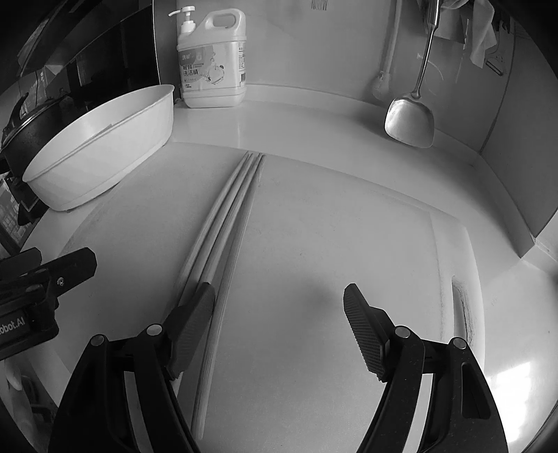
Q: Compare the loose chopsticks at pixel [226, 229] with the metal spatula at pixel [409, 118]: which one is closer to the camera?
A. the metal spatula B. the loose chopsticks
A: B
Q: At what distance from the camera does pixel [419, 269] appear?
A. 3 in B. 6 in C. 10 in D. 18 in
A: B
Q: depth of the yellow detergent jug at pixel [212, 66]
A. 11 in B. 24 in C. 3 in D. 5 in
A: A
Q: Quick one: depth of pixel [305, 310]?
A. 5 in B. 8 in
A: A
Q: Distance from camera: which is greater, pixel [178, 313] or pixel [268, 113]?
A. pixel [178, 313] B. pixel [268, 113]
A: B
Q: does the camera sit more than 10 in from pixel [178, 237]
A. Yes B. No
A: B
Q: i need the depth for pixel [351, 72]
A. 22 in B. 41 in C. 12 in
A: C
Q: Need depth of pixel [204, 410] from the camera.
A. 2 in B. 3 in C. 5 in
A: B
